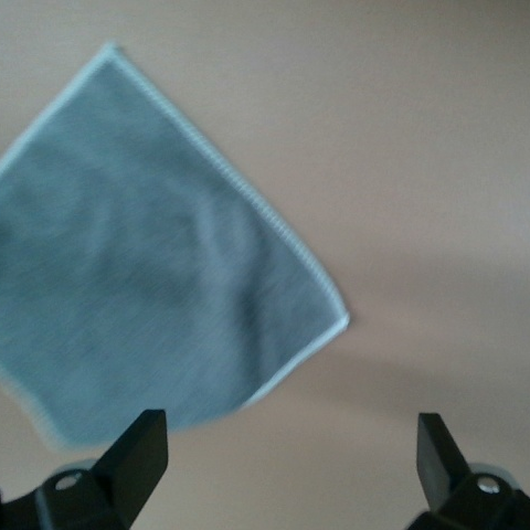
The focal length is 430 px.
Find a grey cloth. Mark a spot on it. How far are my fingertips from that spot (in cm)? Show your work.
Where the fingertips would meet: pixel (296, 422), depth ≈ 16.4 cm
Grey cloth: pixel (138, 282), depth ≈ 30.1 cm
Ahead = object depth − fingertip depth = 30.1 − 16.4 = 13.7 cm
Right of the fingertips ≈ -12.0 cm
Down from the fingertips ≈ -4.9 cm
Total distance = √(ahead² + right² + down²) = √(13.7² + (-12.0)² + (-4.9)²) = 18.9 cm
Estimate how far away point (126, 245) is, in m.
0.296
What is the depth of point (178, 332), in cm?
30.8
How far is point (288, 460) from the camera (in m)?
0.326
